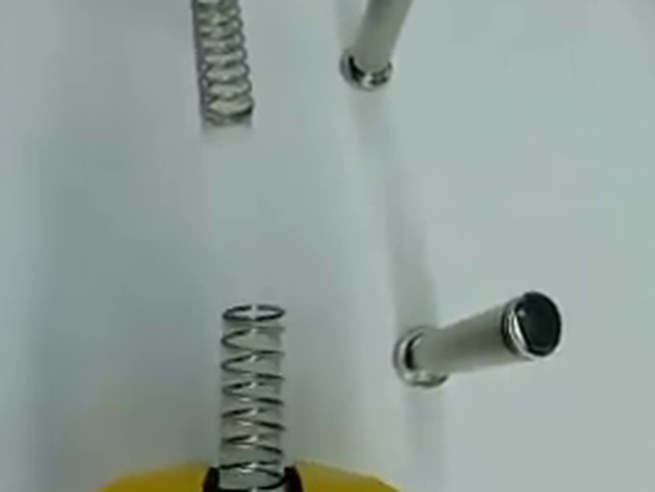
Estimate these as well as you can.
**I'd like to know the distance between the gripped spring at (253, 386) and the point at (636, 458). I need it in centimeters.**
12.9

**I'd like to know the distance between the point at (507, 206) and the loose spring at (218, 45). I need it in centimeters.**
10.5

**I'd like to know the distance between the worktop at (40, 399) and the point at (164, 441). I need it in centimeters.**
3.5

**I'd like to know the distance between the point at (599, 421) and the point at (475, 468). I need it in centimeters.**
4.7

**I'd like to know the distance between the point at (540, 92) and the point at (609, 278). I need it in centimeters.**
7.0

**Tell me the distance from the viewpoint to the point at (164, 441). I need it in centimeters.**
12.1

**depth check: the loose spring at (218, 45) vs the gripped spring at (253, 386), which is farther**
loose spring

